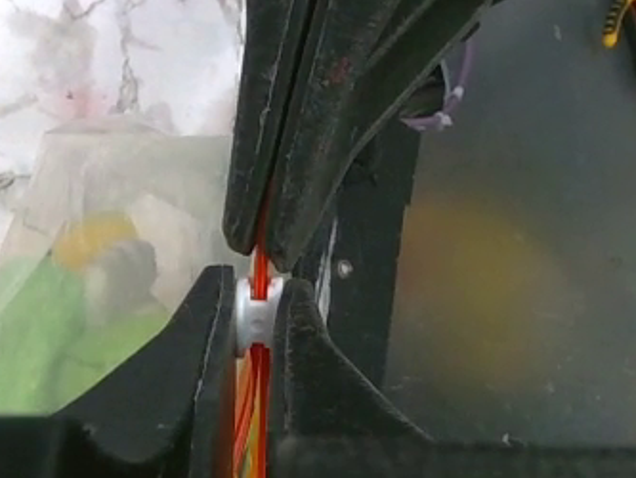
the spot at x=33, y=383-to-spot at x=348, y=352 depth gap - 5.1 inches
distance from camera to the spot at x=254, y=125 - 5.0 inches
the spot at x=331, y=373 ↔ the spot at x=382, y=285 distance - 17.6 inches
